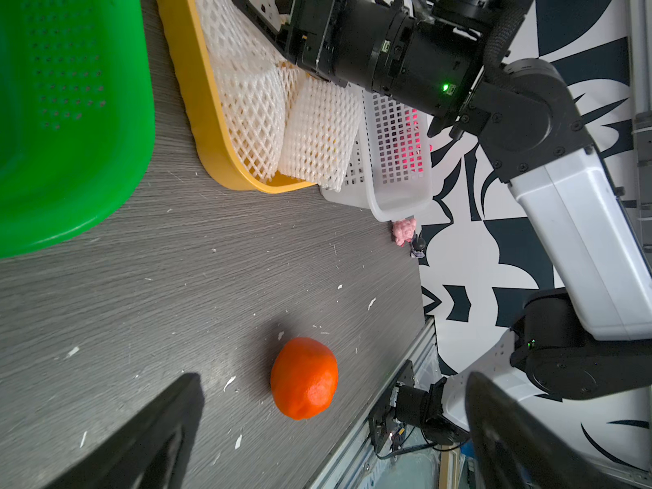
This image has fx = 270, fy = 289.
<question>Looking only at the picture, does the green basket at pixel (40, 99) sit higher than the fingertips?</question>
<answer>yes</answer>
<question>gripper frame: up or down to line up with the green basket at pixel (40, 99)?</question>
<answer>up</answer>
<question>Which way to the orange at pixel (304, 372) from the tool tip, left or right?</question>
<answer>left</answer>
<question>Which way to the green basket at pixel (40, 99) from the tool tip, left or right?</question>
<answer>left</answer>
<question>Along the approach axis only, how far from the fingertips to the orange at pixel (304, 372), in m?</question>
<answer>0.129 meters</answer>
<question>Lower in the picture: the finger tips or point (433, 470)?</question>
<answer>point (433, 470)</answer>
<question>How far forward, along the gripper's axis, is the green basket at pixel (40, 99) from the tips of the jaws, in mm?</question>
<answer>120 millimeters</answer>
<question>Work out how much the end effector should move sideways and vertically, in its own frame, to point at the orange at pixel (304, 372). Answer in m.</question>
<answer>left by 0.022 meters, then down by 0.156 meters</answer>
